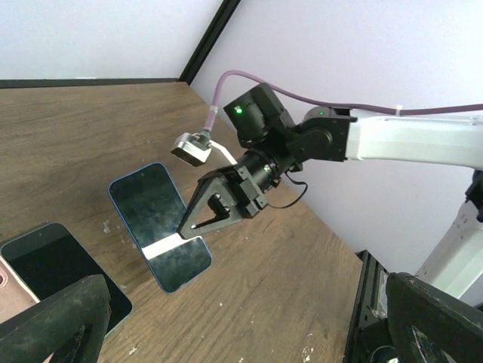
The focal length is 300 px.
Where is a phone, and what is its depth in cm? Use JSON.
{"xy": [148, 202], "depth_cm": 35.2}
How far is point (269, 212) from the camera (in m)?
0.671
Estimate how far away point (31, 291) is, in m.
0.302
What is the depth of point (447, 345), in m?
0.066
